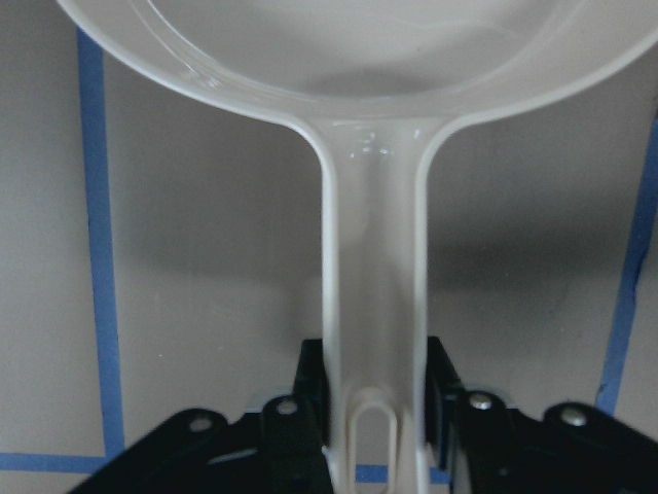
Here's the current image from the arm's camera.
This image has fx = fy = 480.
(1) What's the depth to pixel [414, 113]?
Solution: 18.5 cm
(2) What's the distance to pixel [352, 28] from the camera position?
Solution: 18.9 cm
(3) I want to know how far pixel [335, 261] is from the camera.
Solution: 14.9 cm
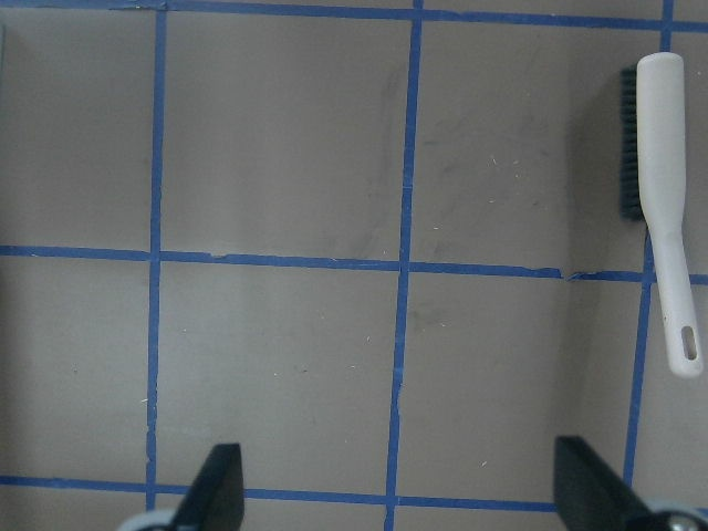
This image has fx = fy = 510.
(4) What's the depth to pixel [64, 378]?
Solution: 51.4 cm
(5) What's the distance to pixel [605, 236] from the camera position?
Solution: 49.5 cm
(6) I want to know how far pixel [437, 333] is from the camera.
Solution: 50.6 cm
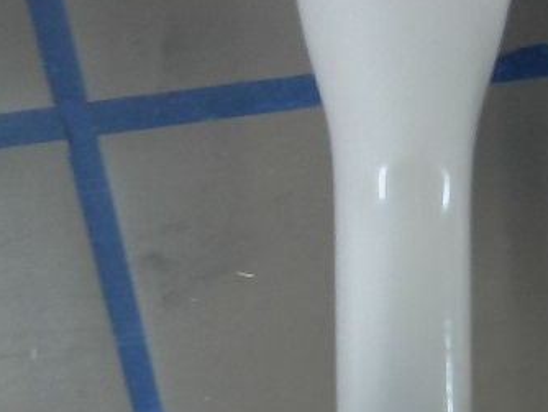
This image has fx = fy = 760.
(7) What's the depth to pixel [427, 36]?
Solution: 12.5 cm
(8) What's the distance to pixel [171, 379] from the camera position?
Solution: 25.9 cm
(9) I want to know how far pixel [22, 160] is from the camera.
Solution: 23.5 cm
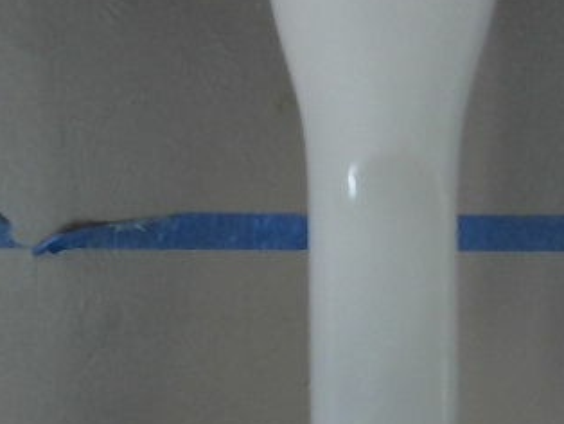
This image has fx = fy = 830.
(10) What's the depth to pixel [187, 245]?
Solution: 20.7 cm
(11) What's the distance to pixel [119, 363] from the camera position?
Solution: 21.9 cm
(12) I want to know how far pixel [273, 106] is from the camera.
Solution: 19.4 cm
